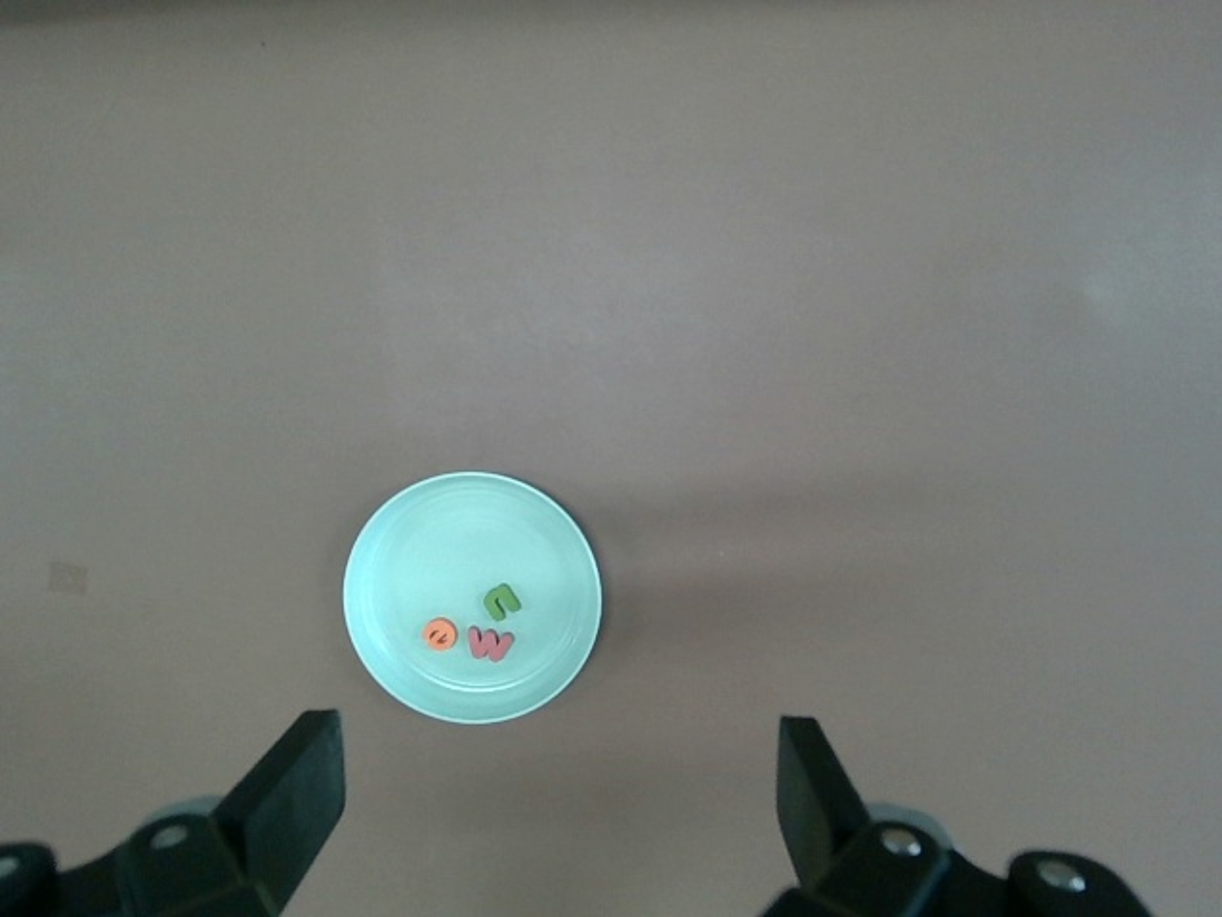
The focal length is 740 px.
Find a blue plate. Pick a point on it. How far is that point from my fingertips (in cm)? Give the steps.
Where the fingertips would meet: pixel (567, 730), depth ≈ 16.4 cm
Blue plate: pixel (472, 591), depth ≈ 58.7 cm
Ahead = object depth - fingertip depth = 58.7 - 16.4 = 42.3 cm
Right of the fingertips ≈ -10.3 cm
Down from the fingertips ≈ 4.3 cm
Distance = √(ahead² + right² + down²) = √(42.3² + (-10.3)² + 4.3²) = 43.7 cm
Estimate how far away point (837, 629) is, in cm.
59.0
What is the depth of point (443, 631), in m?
0.586
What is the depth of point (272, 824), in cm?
11.8
